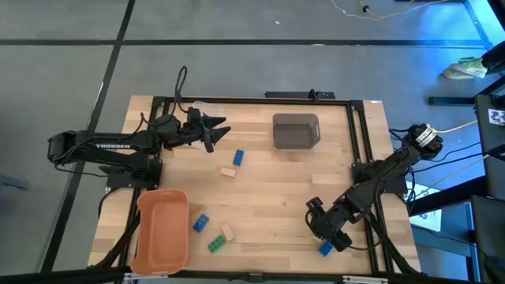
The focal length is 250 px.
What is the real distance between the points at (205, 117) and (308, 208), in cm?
47.1
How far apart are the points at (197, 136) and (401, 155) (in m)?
0.588
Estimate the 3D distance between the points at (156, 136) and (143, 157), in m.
0.206
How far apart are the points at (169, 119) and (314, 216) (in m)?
0.572
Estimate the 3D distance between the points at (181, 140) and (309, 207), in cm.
48.3
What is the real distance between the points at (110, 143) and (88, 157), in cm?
11.4
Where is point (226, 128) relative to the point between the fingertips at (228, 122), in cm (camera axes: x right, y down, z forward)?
-0.2, 2.0, -3.2
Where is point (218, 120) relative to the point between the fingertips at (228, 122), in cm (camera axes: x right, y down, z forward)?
-3.7, -0.9, 1.5
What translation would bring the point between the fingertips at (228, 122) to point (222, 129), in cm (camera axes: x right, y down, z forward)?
-1.4, 2.6, -3.8
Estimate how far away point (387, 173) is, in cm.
67.4
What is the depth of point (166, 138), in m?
0.751
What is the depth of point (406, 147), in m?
0.657
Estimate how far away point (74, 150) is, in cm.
70.2
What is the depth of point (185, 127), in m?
0.804
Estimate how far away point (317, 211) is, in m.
0.856
